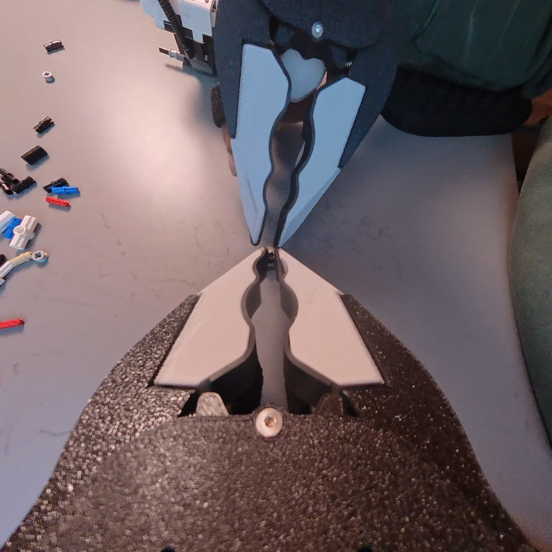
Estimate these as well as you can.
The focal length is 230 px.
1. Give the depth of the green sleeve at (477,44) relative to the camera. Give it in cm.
19.7 cm
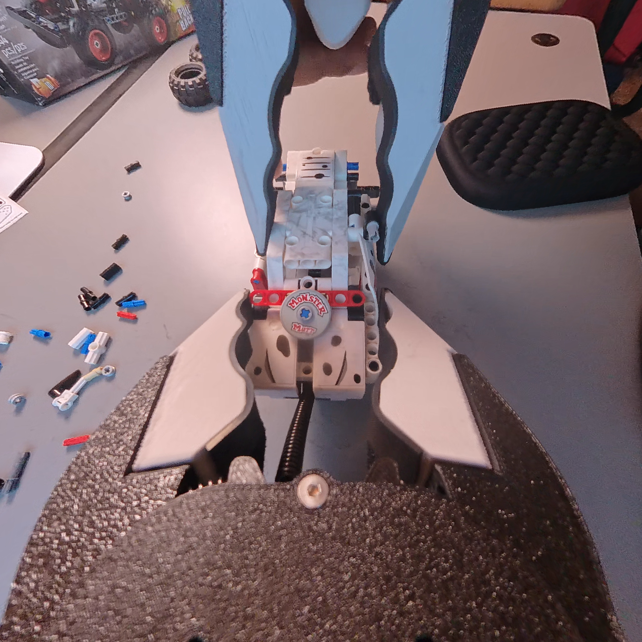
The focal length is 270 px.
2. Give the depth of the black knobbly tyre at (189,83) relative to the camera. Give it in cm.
31.1 cm
